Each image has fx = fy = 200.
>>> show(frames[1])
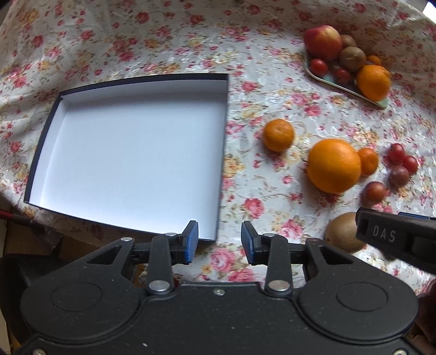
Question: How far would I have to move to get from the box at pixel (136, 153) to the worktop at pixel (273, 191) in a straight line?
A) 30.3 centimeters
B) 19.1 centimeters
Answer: B

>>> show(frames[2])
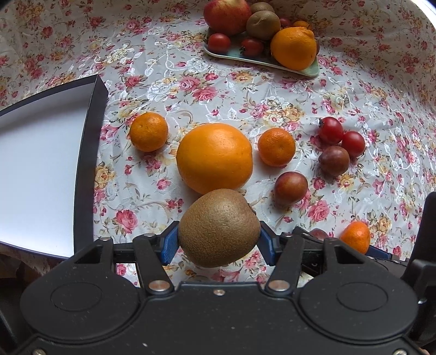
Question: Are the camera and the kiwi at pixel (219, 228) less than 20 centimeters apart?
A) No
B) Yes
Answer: B

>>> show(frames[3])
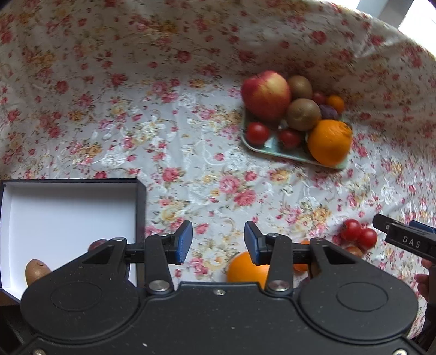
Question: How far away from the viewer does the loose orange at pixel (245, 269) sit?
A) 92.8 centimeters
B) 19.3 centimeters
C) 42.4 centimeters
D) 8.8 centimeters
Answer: B

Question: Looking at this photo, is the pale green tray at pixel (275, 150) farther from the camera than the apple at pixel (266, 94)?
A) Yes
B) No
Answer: A

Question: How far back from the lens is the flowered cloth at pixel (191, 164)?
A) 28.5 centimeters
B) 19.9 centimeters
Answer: A

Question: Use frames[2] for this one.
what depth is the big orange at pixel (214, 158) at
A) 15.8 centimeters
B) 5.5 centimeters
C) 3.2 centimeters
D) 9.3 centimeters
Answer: A

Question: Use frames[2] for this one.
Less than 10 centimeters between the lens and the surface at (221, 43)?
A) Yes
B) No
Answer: B

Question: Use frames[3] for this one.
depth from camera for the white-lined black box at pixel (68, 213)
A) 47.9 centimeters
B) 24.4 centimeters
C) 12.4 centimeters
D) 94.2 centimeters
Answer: B

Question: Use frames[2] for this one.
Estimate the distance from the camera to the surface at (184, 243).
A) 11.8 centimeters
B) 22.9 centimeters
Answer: A

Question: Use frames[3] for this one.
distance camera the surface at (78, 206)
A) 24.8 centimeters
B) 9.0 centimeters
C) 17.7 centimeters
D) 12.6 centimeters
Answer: A

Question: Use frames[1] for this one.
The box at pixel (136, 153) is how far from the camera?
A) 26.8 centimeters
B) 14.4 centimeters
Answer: A

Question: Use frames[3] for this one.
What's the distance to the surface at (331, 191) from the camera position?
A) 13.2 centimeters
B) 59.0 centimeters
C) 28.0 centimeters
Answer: C

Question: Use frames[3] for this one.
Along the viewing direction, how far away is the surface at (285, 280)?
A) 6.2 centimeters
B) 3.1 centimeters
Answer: A

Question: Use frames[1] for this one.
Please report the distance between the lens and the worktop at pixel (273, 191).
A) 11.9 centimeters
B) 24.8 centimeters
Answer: B

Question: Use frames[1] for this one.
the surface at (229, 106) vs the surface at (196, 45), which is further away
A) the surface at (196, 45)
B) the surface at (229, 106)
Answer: A

